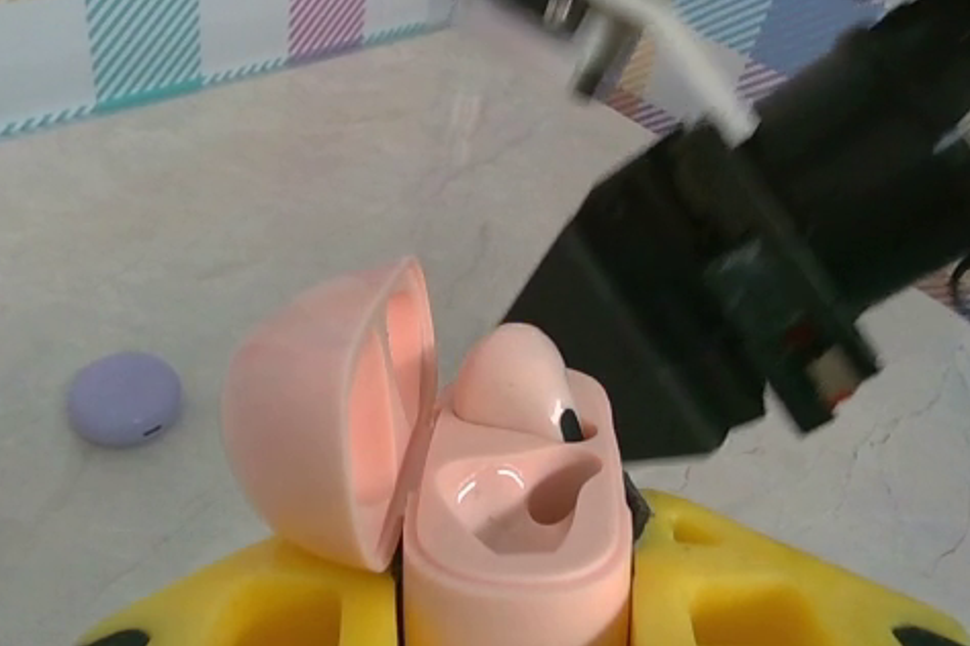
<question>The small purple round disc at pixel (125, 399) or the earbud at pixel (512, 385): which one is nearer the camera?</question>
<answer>Going with the earbud.</answer>
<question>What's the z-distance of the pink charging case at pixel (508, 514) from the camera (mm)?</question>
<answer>Estimated at 76 millimeters.</answer>
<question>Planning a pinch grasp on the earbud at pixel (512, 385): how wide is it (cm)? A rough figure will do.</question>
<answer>Close to 1 centimeter.</answer>
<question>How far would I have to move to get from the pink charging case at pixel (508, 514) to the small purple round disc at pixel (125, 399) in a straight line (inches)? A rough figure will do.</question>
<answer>Straight line: 14 inches.</answer>
